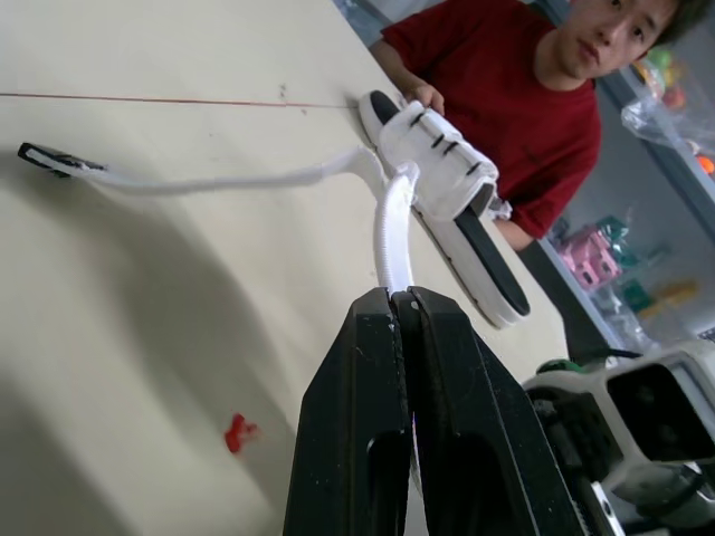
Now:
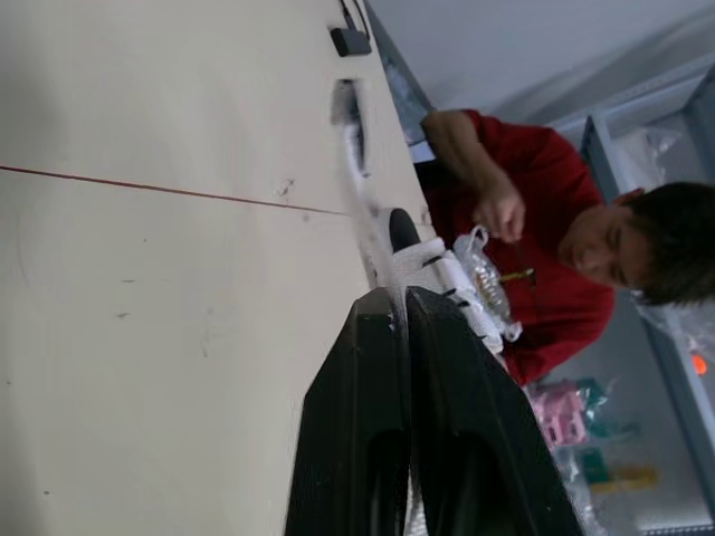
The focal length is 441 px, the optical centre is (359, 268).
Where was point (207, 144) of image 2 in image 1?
[213, 67]
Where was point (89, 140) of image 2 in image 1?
[144, 75]
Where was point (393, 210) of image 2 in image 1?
[371, 93]
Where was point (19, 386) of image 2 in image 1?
[184, 217]
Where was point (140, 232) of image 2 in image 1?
[201, 130]
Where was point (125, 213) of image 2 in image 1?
[187, 119]
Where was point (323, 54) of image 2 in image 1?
out of view
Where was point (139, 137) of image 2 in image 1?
[170, 69]
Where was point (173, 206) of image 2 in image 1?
[213, 111]
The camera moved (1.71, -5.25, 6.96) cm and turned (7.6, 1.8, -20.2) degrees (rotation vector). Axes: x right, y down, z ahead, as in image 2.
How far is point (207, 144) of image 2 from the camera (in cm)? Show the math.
In image 1: (213, 67)
Lens distortion: small
Corrected for the turn = (213, 67) rotated by (-7.6, -1.8, 20.2) degrees = (271, 94)
Shift in x = 271 - 207 = 64 px
Pixels from centre = 271 - 359 = -88 px
Depth = (focal length * move right - pixels from centre * move ahead) / shift = (441 * 1.71 - (-88) * 6.96) / 64 = (754.11 - (-612.48)) / 64 = 1366.59 / 64 = 21.4 cm
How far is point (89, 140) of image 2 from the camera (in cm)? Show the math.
In image 1: (144, 75)
Lens distortion: small
Corrected for the turn = (144, 75) rotated by (-7.6, -1.8, 20.2) degrees = (207, 78)
Shift in x = 207 - 89 = 118 px
Pixels from centre = 207 - 359 = -152 px
Depth = (focal length * move right - pixels from centre * move ahead) / shift = (441 * 1.71 - (-152) * 6.96) / 118 = (754.11 - (-1057.92)) / 118 = 1812.03 / 118 = 15.4 cm
